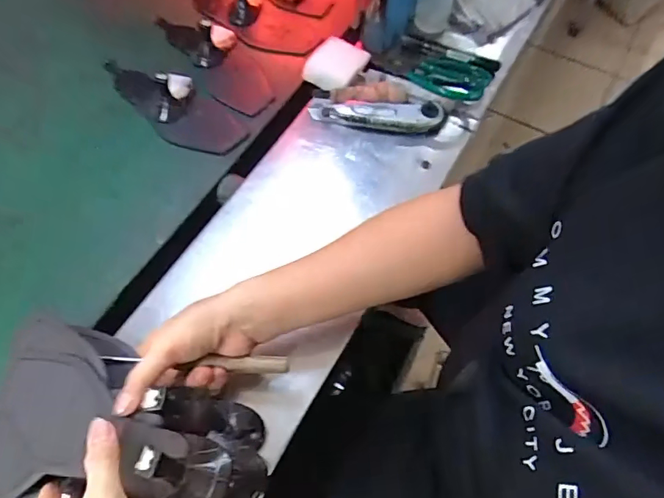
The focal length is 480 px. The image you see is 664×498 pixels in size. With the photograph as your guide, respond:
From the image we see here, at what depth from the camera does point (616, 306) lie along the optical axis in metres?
0.244

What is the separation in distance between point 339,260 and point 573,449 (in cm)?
21.5

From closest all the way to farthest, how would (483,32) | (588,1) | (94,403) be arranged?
(94,403) < (483,32) < (588,1)

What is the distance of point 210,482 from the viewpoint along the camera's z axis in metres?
0.310

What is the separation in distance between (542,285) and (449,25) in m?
0.482

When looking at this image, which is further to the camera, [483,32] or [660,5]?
[660,5]

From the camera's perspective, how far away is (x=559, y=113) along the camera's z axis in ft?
6.541

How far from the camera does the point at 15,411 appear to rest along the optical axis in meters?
0.389

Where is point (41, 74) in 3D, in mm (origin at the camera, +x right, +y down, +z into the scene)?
(-393, -237, 644)

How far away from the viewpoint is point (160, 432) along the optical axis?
346 millimetres

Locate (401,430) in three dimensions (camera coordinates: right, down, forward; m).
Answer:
(0.077, 0.201, 0.527)

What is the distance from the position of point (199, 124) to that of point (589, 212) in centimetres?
47.2

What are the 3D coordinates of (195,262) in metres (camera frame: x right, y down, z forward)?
(-0.147, 0.015, 0.512)

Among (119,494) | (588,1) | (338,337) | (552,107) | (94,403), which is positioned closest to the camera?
(119,494)

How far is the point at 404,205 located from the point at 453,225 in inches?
1.85

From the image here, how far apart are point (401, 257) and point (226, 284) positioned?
0.218 m

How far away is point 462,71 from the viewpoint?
594 mm

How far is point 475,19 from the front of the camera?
645 mm

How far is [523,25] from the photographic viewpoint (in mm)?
655

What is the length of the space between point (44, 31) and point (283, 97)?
0.355 metres

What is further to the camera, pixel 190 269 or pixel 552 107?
pixel 552 107

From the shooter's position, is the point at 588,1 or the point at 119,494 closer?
the point at 119,494

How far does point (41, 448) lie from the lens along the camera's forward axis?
1.203 ft
